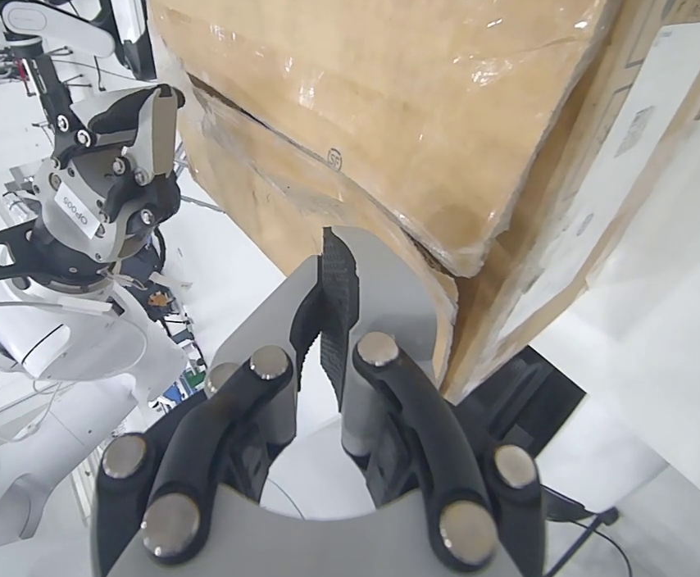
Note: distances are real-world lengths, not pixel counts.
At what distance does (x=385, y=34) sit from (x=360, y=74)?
0.054 feet

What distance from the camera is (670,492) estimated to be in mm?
1030

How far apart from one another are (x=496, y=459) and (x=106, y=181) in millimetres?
255

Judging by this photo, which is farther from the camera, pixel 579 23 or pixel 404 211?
pixel 404 211

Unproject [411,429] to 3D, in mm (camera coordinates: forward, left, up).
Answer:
(74, -11, -26)

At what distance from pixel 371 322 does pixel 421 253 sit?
5.1 cm

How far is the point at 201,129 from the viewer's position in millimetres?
272

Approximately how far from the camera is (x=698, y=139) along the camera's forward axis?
0.19 meters

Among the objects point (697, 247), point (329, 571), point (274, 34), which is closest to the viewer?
point (329, 571)

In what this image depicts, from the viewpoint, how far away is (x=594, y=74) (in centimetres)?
8.3

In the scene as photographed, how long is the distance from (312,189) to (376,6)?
87 mm

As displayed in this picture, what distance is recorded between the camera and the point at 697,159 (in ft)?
0.64

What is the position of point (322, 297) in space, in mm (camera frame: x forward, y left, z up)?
(113, 9, -3)

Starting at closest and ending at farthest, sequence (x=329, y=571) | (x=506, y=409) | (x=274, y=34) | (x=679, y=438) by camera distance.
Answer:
1. (x=329, y=571)
2. (x=274, y=34)
3. (x=679, y=438)
4. (x=506, y=409)

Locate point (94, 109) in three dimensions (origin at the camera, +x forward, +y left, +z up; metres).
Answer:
(0.203, 0.142, 0.098)

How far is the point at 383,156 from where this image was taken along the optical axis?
0.13 metres

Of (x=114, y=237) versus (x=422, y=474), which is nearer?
(x=422, y=474)

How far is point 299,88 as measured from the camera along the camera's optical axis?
155 millimetres

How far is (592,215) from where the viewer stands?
5.80 inches

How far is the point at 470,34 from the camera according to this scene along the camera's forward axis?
3.64 inches

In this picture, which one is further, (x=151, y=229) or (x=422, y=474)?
(x=151, y=229)

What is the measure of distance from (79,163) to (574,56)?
0.835 ft

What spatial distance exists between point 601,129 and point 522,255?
40 millimetres
